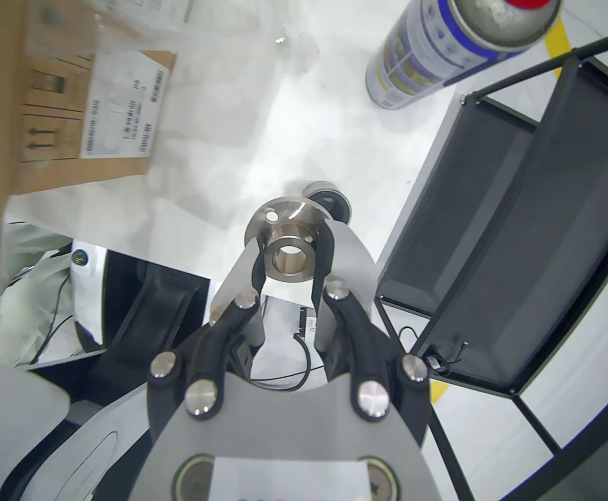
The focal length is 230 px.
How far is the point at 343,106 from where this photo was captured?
245mm

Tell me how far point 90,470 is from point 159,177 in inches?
17.45

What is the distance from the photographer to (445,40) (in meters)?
0.10

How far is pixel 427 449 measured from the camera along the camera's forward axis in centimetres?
133.3

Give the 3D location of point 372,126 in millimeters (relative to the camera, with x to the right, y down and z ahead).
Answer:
(86, -131, 249)

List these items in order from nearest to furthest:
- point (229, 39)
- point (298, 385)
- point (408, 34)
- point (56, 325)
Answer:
1. point (408, 34)
2. point (229, 39)
3. point (56, 325)
4. point (298, 385)

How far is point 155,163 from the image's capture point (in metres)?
0.28

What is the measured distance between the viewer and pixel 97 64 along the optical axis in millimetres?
158

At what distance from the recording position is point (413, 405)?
0.06 metres

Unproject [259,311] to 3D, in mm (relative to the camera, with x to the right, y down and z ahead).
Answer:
(-14, 26, 85)

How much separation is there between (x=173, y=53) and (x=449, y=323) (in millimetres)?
731

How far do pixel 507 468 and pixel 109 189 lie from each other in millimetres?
2647

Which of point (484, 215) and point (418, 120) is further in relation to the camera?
point (484, 215)

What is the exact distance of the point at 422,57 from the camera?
126 mm

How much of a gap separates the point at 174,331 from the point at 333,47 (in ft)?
2.42

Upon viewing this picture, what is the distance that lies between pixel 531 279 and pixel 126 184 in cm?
85.4

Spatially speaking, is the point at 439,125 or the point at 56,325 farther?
the point at 56,325

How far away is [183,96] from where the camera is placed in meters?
0.25

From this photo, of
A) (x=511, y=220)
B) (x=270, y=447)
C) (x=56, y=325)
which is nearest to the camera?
(x=270, y=447)

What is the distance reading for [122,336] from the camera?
62.8 centimetres

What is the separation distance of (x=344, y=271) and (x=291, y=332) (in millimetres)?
1083

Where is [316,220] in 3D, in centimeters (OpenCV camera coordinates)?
(1.0, -1.2, 12.1)

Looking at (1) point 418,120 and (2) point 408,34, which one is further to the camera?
(1) point 418,120
